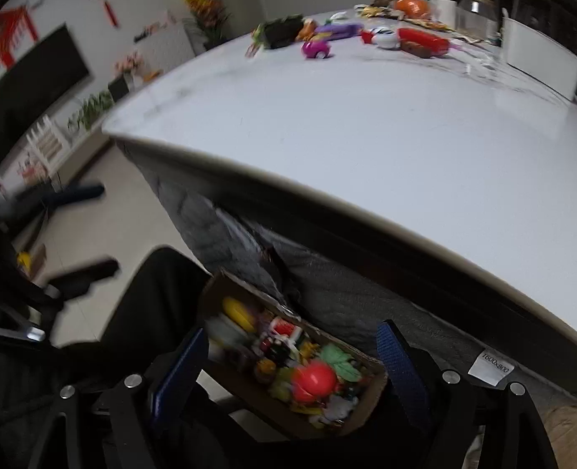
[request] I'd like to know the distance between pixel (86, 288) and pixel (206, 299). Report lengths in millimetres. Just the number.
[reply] 415
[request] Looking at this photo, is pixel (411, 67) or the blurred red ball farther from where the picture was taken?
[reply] blurred red ball
